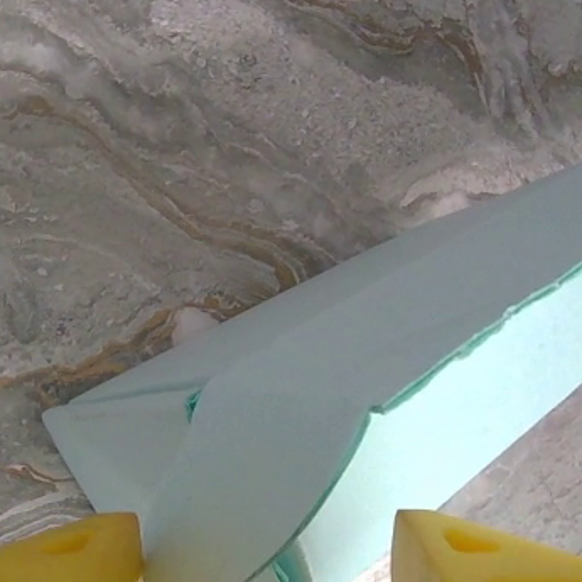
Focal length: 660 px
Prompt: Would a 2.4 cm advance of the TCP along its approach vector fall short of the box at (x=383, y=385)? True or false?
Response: False.

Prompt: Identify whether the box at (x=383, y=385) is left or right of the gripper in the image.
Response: Right.

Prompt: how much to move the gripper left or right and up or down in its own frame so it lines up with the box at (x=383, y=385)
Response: Right by 1.7 cm / up by 2.1 cm.

